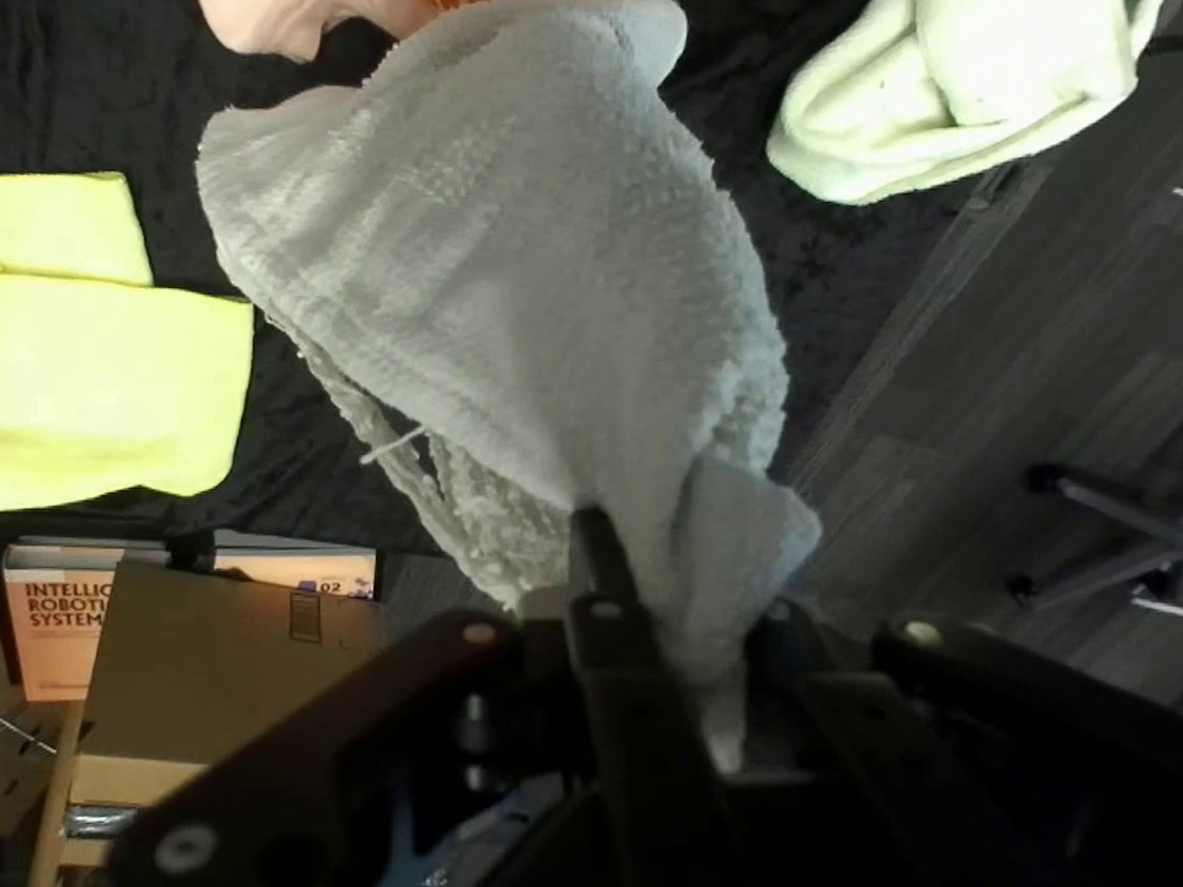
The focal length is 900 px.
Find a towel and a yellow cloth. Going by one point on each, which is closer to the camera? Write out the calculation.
Towel: at (955, 84), depth ≈ 44.9 cm
Yellow cloth: at (57, 371), depth ≈ 51.0 cm
Depths: 44.9 < 51.0
Answer: towel
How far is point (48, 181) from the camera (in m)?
0.456
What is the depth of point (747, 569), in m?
0.130
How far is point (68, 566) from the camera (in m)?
1.081
